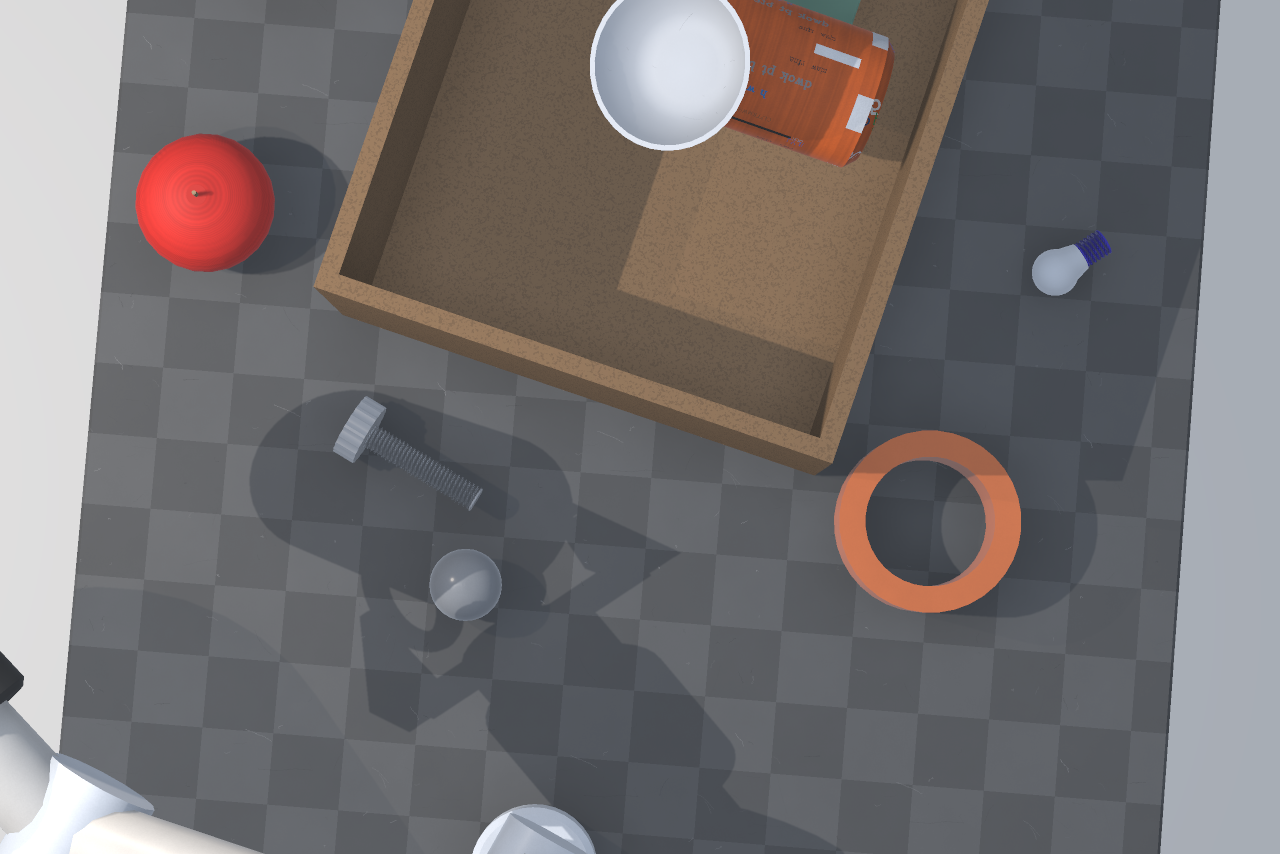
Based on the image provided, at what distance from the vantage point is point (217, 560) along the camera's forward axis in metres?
1.851

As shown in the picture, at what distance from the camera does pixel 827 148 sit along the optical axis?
177.2 cm

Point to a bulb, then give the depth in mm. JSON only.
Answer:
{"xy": [1068, 264], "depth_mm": 1836}

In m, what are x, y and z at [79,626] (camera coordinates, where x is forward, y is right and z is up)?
(1.849, -0.336, -0.120)

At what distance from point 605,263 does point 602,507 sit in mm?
147

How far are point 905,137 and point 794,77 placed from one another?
13.7 centimetres

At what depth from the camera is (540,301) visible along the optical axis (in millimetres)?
1857

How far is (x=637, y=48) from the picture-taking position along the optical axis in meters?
1.745

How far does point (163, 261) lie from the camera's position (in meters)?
1.861

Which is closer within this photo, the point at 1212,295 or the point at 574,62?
the point at 574,62

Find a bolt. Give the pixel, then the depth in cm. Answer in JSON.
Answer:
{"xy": [399, 453], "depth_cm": 183.0}

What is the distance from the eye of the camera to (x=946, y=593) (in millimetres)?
1803

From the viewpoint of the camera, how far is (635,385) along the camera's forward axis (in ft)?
5.535

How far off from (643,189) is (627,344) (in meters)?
0.094

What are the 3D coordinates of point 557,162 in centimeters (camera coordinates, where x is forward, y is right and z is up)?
(186.2, -5.0, 16.0)

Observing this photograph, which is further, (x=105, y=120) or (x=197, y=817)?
(x=105, y=120)

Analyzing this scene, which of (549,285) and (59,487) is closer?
(549,285)

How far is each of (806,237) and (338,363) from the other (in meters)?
0.292

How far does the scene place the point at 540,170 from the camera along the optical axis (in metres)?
1.861
